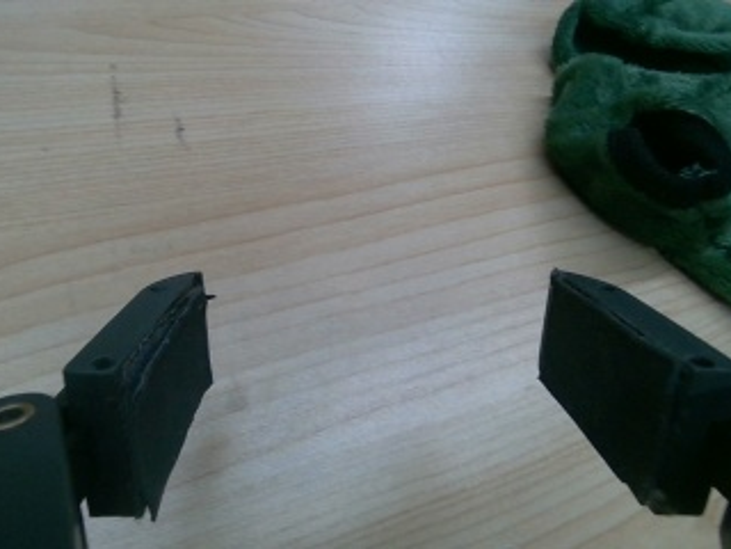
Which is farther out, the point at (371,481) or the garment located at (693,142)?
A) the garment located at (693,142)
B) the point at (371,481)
A

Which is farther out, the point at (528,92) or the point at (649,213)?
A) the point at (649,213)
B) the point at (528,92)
B

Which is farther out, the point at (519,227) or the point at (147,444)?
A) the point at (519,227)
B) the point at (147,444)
A

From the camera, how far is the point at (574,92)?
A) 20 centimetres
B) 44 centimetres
A

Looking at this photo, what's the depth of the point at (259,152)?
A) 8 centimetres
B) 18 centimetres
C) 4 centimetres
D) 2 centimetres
B

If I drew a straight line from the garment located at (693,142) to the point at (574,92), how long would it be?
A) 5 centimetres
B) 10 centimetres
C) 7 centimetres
A

